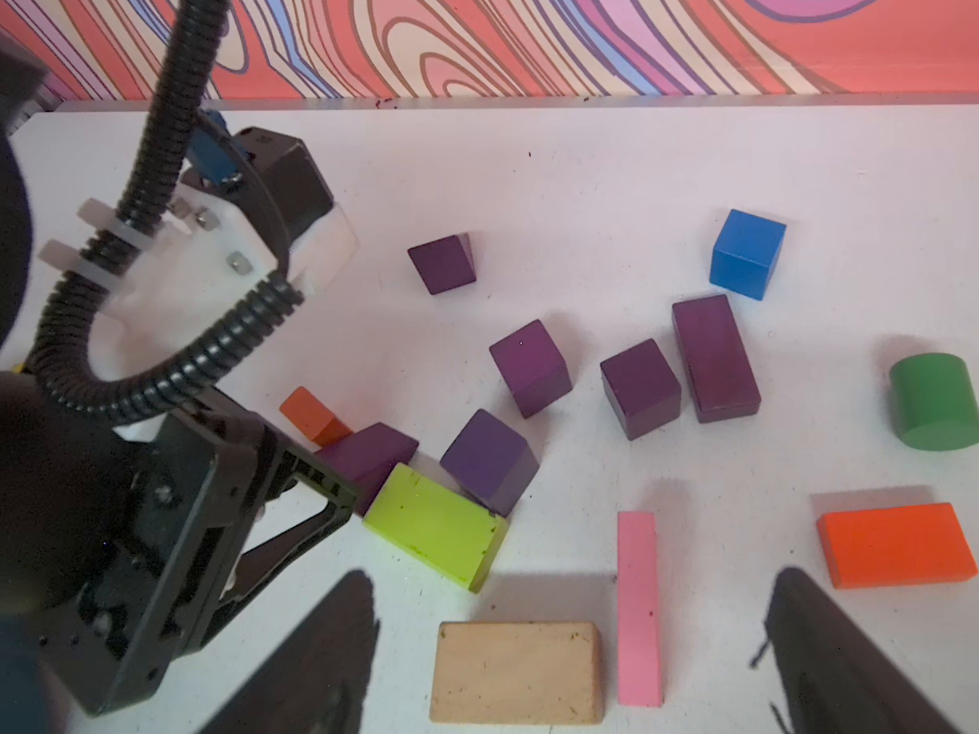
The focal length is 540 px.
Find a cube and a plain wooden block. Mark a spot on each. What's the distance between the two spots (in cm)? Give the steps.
Cube: pixel (492, 463), depth ≈ 24.2 cm
Plain wooden block: pixel (518, 672), depth ≈ 19.6 cm
Difference in the image plane ≈ 6.0 cm
Depth difference = 24.2 − 19.6 = 4.6 cm
Total distance = √(difference in the image plane² + depth difference²) = √(6.0² + 4.6²) = 7.6 cm
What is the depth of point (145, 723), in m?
0.230
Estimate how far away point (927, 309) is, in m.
0.282
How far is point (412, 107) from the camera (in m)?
0.482
